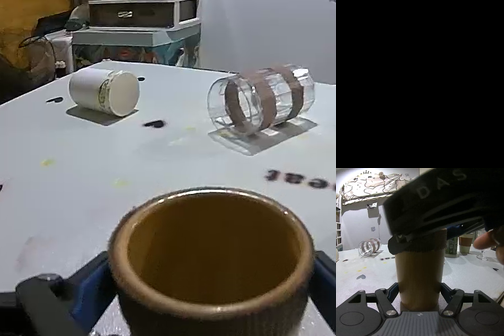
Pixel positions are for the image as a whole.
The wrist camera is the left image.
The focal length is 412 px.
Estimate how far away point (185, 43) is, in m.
1.317
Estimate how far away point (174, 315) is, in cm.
8.7
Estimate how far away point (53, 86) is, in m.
0.721
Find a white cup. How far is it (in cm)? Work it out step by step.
Pixel: (104, 91)
Endpoints: (102, 113), (106, 69)
Size in the image = √((106 − 102)² + (113 − 69)²) = 44 px
Actual size ≈ 6.2 cm
Depth = focal length × actual size ÷ size in the image = 412 × 6.2 ÷ 44 = 58.1 cm
